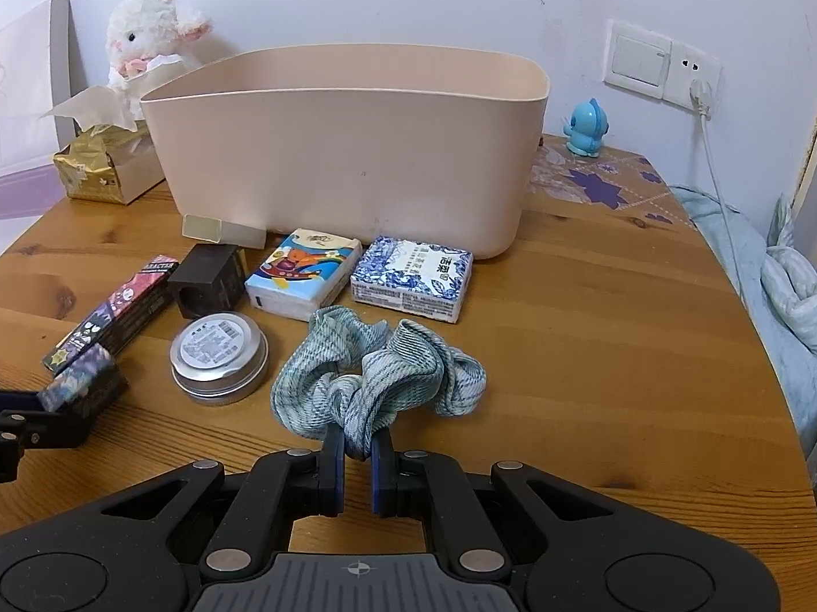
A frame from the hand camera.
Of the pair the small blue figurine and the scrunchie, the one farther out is the small blue figurine.
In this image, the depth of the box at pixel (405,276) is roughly 24.3 cm.
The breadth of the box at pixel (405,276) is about 6.5 cm.
